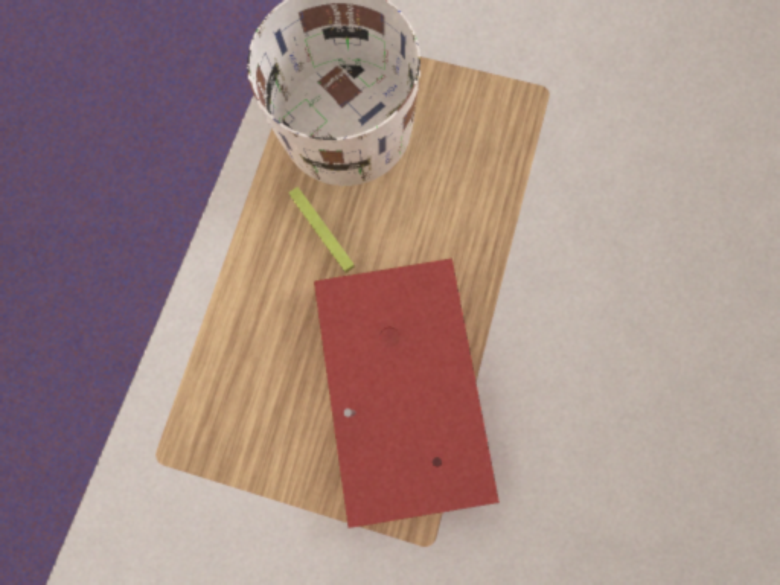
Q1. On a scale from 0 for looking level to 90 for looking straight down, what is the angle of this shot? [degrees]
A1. 78

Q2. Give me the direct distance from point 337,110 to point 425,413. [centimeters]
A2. 25.8

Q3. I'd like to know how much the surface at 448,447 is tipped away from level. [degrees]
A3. 0

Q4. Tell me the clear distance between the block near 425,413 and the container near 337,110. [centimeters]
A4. 7.8

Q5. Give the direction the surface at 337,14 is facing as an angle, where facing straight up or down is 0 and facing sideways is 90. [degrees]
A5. 88

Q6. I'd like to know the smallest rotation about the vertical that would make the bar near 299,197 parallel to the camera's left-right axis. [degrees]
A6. 55

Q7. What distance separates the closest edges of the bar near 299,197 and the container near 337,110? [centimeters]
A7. 1.4

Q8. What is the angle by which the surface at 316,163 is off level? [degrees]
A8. 86

